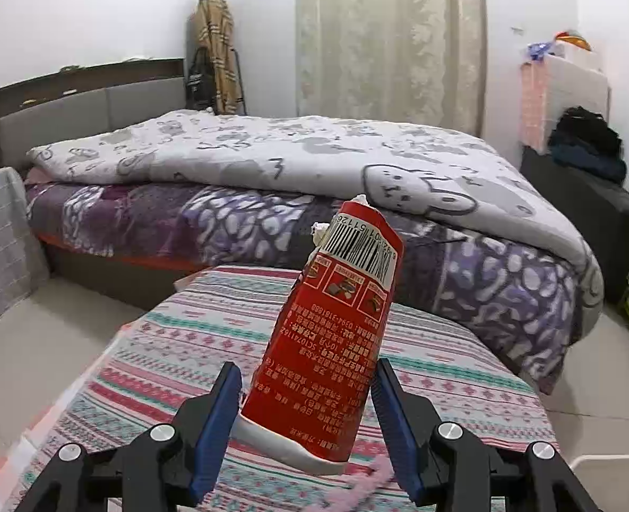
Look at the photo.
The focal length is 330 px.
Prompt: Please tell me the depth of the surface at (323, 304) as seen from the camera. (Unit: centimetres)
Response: Approximately 9.9cm.

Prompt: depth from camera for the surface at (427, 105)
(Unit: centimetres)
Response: Looks like 215.4cm.

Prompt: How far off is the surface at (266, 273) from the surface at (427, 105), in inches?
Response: Estimated: 85.4in.

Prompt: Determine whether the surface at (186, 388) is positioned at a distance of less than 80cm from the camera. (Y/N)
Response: Y

